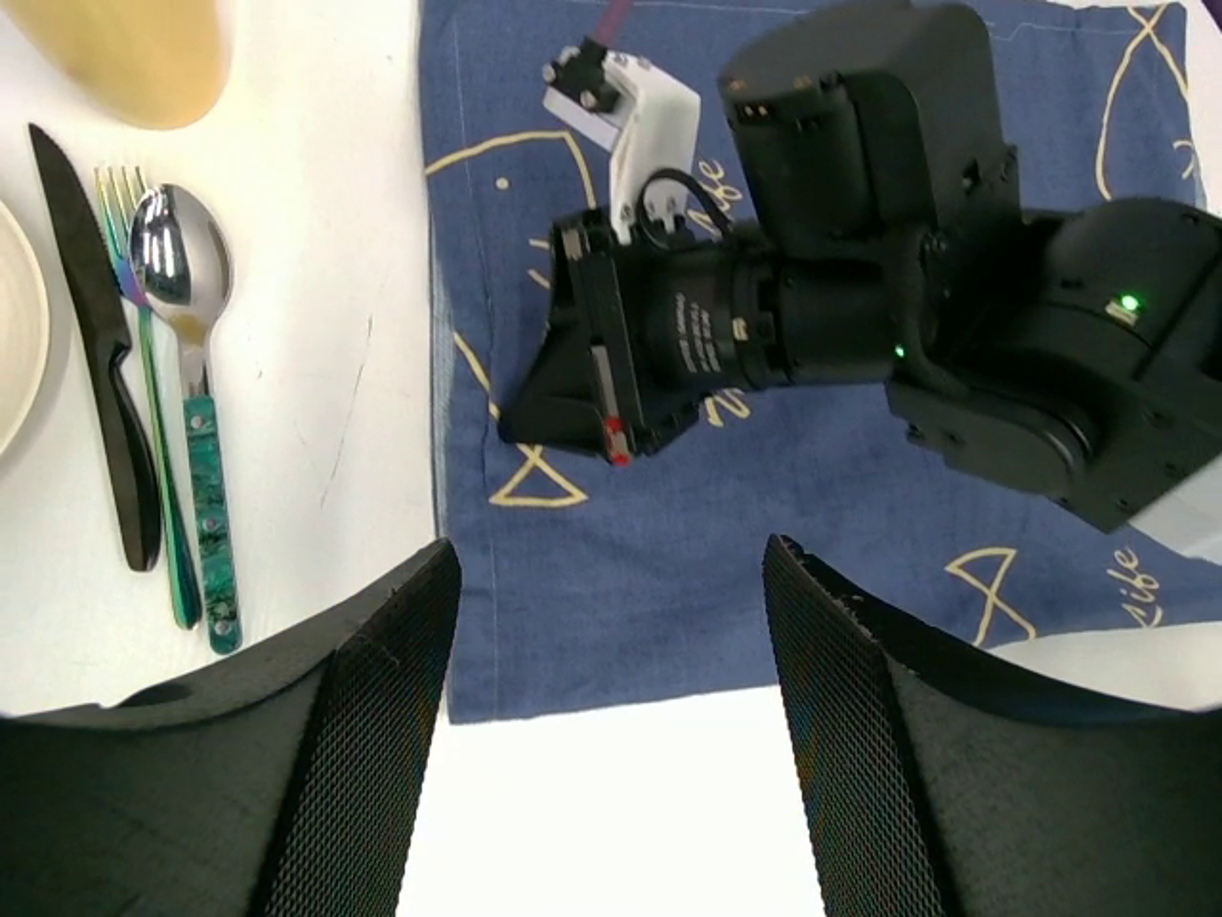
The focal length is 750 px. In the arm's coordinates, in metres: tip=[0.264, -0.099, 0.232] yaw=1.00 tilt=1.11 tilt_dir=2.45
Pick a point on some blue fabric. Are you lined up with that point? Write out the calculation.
Blue fabric: at (613, 591)
Where the gripper would land if lowered straight down: (509, 595)
Gap right in the picture ≈ 0.051 m
Gap up in the picture ≈ 0.002 m
Picture right, in the arm's axes = (cos(yaw), sin(yaw)) = (cos(1.00), sin(1.00)) = (0.540, 0.841)
Picture up, in the arm's axes = (-sin(yaw), cos(yaw)) = (-0.841, 0.540)
Move = gap right × picture right + gap up × picture up = 0.051 × (0.540, 0.841) + 0.002 × (-0.841, 0.540) = (0.026, 0.044) m
Target = tip + move = (0.264, -0.099) + (0.026, 0.044) = (0.290, -0.055) m
Distance to move = √(0.026² + 0.044²) = 0.051 m
Lined up (within 0.02 m)? 0.051 ≥ 0.02, so no
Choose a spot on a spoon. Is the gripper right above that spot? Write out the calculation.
Spoon: at (180, 253)
Where the gripper would land if lowered straight down: (509, 595)
Gap right in the picture ≈ -0.153 m
Gap up in the picture ≈ 0.150 m
Picture right, in the arm's axes = (cos(yaw), sin(yaw)) = (cos(1.00), sin(1.00)) = (0.540, 0.841)
Picture up, in the arm's axes = (-sin(yaw), cos(yaw)) = (-0.841, 0.540)
Move = gap right × picture right + gap up × picture up = -0.153 × (0.540, 0.841) + 0.150 × (-0.841, 0.540) = (-0.209, -0.048) m
Target = tip + move = (0.264, -0.099) + (-0.209, -0.048) = (0.055, -0.147) m
Distance to move = √((-0.209)² + (-0.048)²) = 0.214 m
Lined up (within 0.02 m)? 0.214 ≥ 0.02, so no
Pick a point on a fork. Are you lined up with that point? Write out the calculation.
Fork: at (121, 186)
Where the gripper would land if lowered straight down: (509, 595)
Gap right in the picture ≈ -0.189 m
Gap up in the picture ≈ 0.191 m
Picture right, in the arm's axes = (cos(yaw), sin(yaw)) = (cos(1.00), sin(1.00)) = (0.540, 0.841)
Picture up, in the arm's axes = (-sin(yaw), cos(yaw)) = (-0.841, 0.540)
Move = gap right × picture right + gap up × picture up = -0.189 × (0.540, 0.841) + 0.191 × (-0.841, 0.540) = (-0.263, -0.056) m
Target = tip + move = (0.264, -0.099) + (-0.263, -0.056) = (0.001, -0.155) m
Distance to move = √((-0.263)² + (-0.056)²) = 0.269 m
Lined up (within 0.02 m)? 0.269 ≥ 0.02, so no
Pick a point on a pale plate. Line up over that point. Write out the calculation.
Pale plate: at (23, 291)
Where the gripper would land if lowered straight down: (509, 595)
Gap right in the picture ≈ -0.221 m
Gap up in the picture ≈ 0.134 m
Picture right, in the arm's axes = (cos(yaw), sin(yaw)) = (cos(1.00), sin(1.00)) = (0.540, 0.841)
Picture up, in the arm's axes = (-sin(yaw), cos(yaw)) = (-0.841, 0.540)
Move = gap right × picture right + gap up × picture up = -0.221 × (0.540, 0.841) + 0.134 × (-0.841, 0.540) = (-0.232, -0.114) m
Target = tip + move = (0.264, -0.099) + (-0.232, -0.114) = (0.032, -0.213) m
Distance to move = √((-0.232)² + (-0.114)²) = 0.258 m
Already lined up (within 0.02 m)? 0.258 ≥ 0.02, so no
